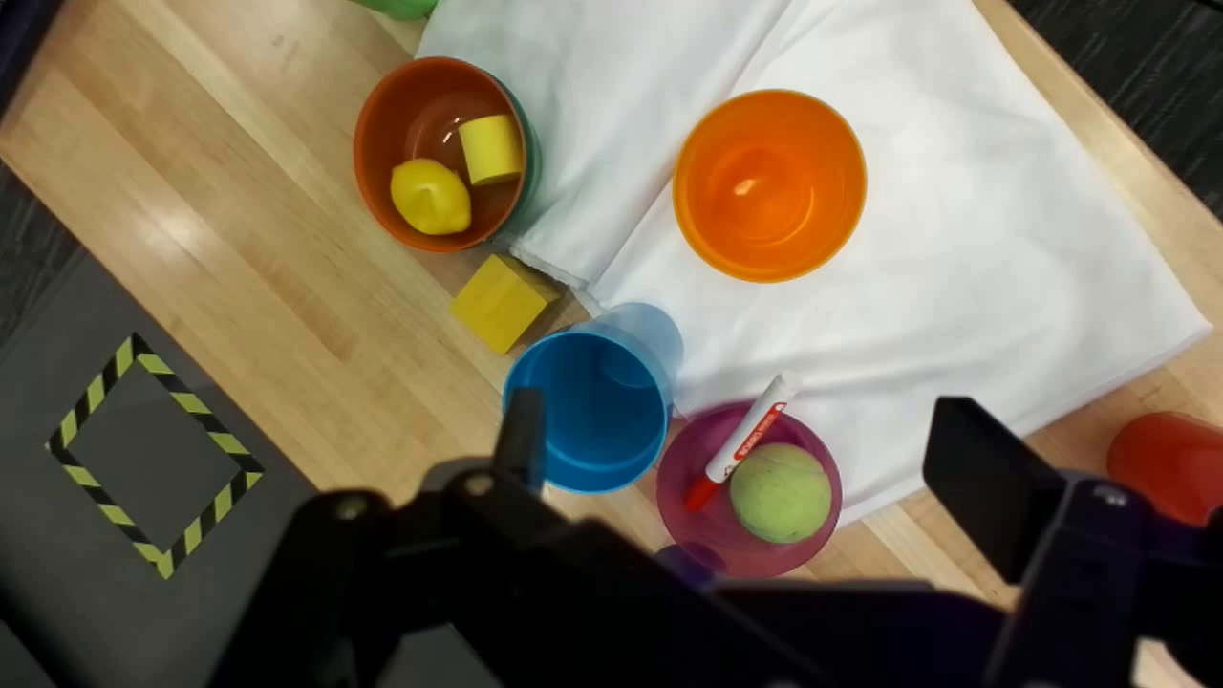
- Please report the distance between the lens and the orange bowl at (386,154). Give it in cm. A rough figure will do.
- 47 cm.
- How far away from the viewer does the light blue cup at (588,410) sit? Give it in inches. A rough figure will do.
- 17 in.
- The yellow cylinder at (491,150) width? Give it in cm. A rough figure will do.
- 4 cm.
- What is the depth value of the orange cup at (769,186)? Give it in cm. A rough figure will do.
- 36 cm.
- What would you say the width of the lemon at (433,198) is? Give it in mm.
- 52 mm.
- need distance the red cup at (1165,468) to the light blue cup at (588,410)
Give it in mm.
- 341 mm.
